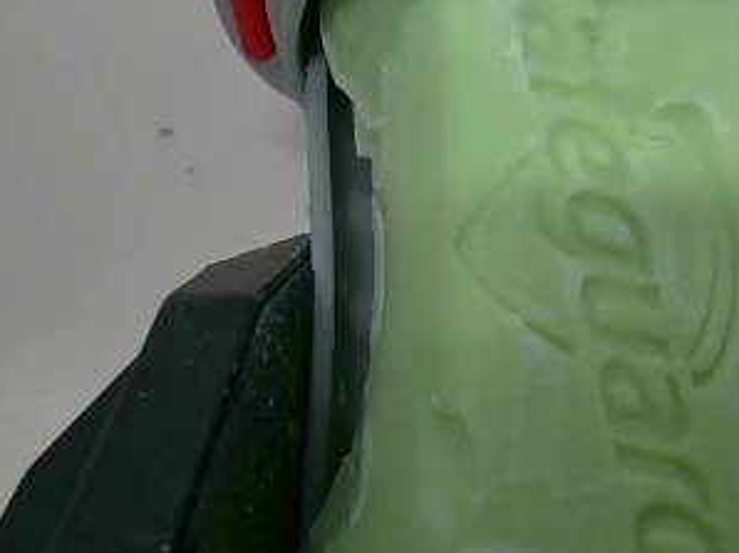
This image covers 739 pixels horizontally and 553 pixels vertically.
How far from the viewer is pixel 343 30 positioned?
0.279ft

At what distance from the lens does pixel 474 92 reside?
0.076m

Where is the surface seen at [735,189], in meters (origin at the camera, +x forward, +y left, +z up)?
(0.075, -0.030, 0.007)

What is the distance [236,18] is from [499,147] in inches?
1.28

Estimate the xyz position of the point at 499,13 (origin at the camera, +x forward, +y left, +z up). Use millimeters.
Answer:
(78, -11, 22)

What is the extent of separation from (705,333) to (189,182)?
82mm

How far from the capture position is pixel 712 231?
0.073m

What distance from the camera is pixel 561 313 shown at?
72mm

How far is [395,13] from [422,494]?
0.130ft

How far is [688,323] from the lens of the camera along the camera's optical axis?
72 millimetres

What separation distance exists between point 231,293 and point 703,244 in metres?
0.038

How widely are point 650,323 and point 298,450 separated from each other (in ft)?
0.105

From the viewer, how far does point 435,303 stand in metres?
0.075

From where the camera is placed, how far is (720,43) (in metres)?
0.077

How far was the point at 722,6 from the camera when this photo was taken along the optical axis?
0.078 m

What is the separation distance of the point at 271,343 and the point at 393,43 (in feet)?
0.089

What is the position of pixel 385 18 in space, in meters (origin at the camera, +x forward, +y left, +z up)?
(0.081, -0.001, 0.022)

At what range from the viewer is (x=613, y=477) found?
69 millimetres
